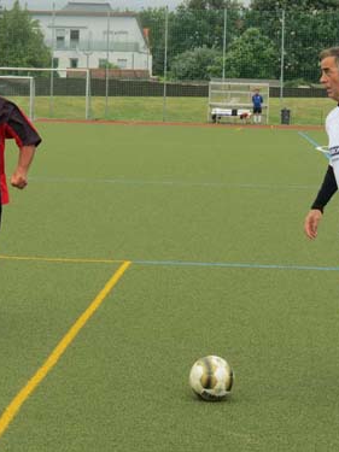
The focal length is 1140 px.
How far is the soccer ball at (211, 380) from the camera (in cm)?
626.2
